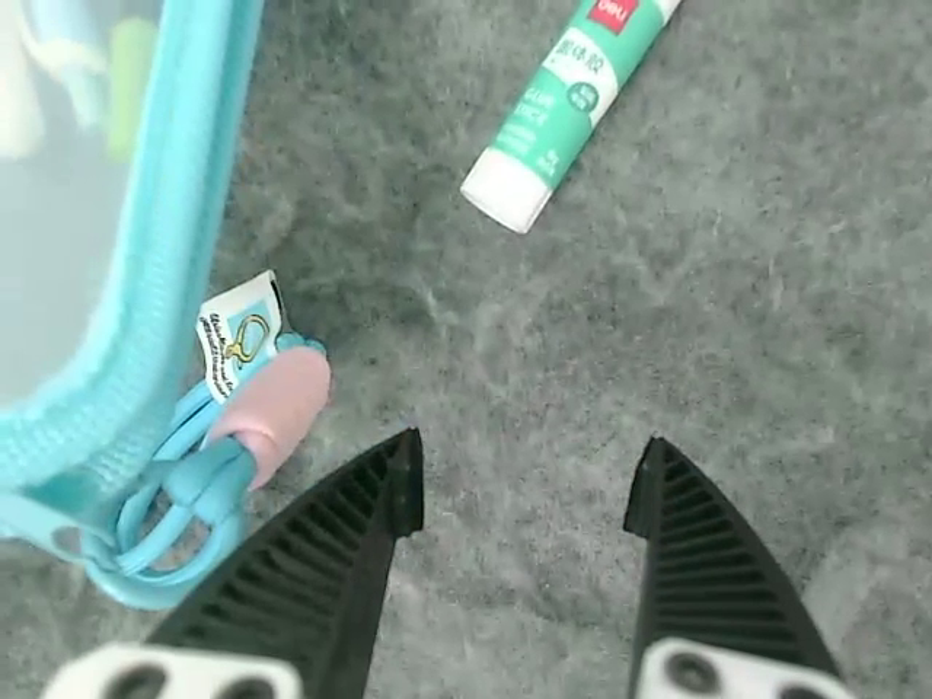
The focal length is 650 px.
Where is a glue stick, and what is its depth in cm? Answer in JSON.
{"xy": [561, 109], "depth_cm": 15.7}
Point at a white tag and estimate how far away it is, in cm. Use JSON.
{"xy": [241, 335], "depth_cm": 17.7}
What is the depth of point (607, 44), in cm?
15.7
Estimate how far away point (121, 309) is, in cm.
10.0
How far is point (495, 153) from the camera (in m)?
0.159
